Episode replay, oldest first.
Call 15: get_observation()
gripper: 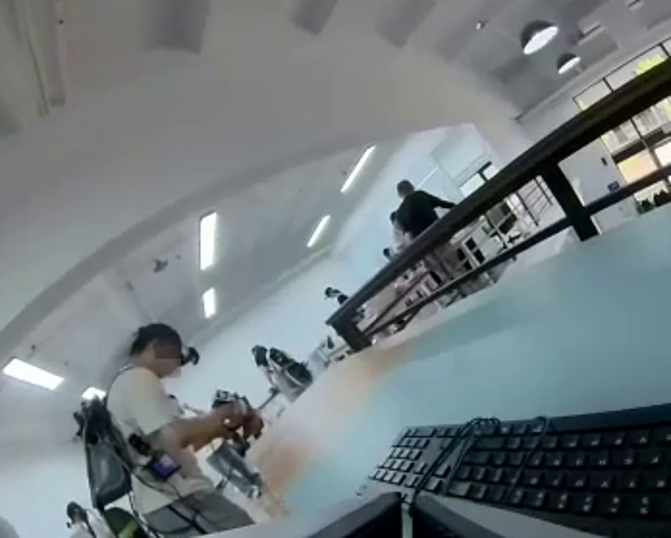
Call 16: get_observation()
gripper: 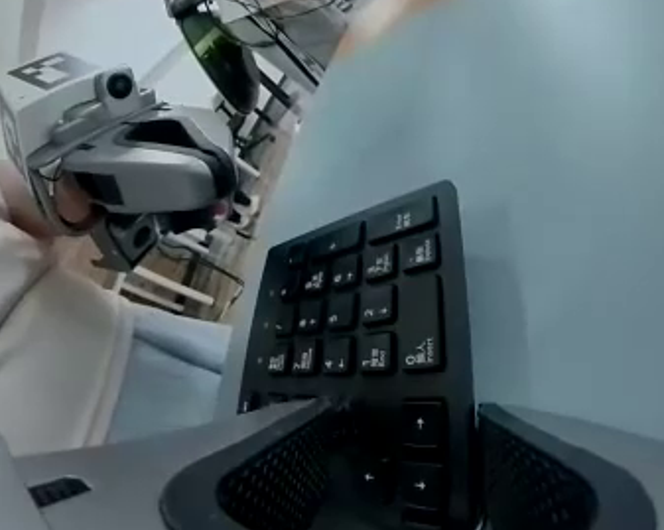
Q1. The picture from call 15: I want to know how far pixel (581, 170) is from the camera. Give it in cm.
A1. 525

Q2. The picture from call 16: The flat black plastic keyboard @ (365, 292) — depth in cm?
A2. 13

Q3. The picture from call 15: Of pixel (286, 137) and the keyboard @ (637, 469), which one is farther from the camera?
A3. pixel (286, 137)

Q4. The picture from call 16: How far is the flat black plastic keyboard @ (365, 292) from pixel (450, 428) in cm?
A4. 6

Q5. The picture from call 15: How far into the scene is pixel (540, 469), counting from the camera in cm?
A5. 15

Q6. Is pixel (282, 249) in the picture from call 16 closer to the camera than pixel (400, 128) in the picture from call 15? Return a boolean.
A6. true

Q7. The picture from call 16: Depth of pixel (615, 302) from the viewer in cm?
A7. 8

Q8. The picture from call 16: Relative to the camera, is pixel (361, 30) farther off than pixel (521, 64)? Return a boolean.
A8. true

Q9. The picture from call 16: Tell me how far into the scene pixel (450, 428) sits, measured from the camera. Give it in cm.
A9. 9

